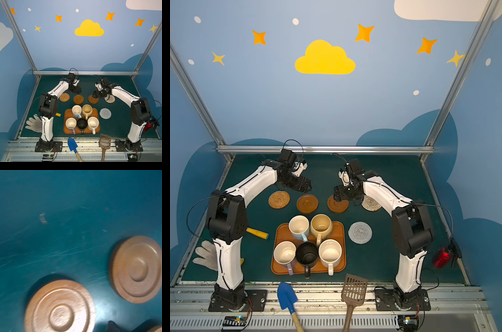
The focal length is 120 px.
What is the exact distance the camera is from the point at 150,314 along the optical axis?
9.88 inches

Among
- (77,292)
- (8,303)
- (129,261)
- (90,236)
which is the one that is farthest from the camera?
(129,261)

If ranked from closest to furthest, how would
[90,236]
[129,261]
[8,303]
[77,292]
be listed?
[8,303], [77,292], [90,236], [129,261]

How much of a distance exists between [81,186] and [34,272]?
144 mm

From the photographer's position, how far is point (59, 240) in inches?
7.00

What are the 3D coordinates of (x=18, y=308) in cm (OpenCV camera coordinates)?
(-8.8, 7.6, 14.7)

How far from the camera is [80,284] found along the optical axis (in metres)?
0.182

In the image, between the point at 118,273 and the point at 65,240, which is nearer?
the point at 65,240

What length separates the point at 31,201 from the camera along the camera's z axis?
0.530 feet

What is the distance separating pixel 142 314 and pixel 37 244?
222mm

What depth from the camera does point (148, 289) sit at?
0.238 m

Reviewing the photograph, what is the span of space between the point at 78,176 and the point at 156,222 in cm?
16.3

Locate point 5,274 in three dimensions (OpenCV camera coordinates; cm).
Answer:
(-10.4, 3.0, 14.2)

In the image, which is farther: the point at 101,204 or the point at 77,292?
the point at 101,204

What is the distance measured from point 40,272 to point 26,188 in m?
0.114

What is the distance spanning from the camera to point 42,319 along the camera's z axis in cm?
15.6

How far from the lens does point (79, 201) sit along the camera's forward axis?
0.638 ft

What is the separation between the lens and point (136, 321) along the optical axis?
0.236 metres

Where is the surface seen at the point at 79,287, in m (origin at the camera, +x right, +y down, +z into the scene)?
(-0.004, 0.052, 0.181)

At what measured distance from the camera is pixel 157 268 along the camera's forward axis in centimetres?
24.9

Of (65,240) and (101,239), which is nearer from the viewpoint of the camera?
(65,240)

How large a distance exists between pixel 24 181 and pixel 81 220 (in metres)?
0.099

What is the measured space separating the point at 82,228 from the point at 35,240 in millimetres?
77
